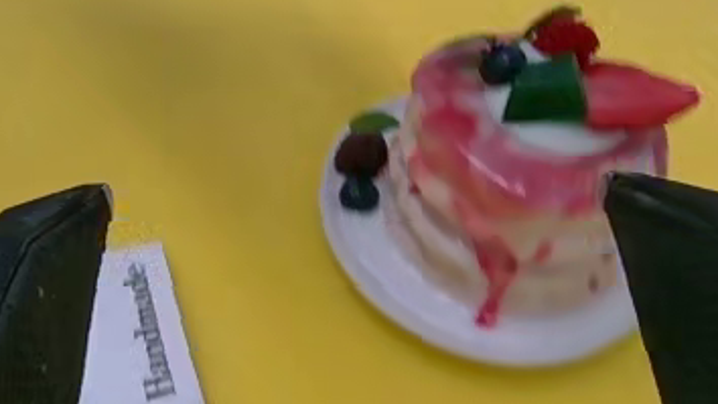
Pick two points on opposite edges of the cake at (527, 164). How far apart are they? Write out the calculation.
Physical size ≈ 9.1 cm
Edges: (431, 283), (610, 63)
Size in pixels = √((610 − 431)² + (283 − 63)²) = 284 px
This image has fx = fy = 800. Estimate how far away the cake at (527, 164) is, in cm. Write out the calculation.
Depth = focal length × physical size ÷ size in pixels = 800 × 9.1 ÷ 284 = 25.6 cm
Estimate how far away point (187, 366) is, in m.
0.245
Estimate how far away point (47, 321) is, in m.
0.078
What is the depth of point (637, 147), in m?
0.237
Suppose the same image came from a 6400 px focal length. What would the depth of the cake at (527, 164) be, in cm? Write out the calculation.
Depth = focal length × physical size ÷ size in pixels = 6400 × 9.1 ÷ 284 = 205.1 cm
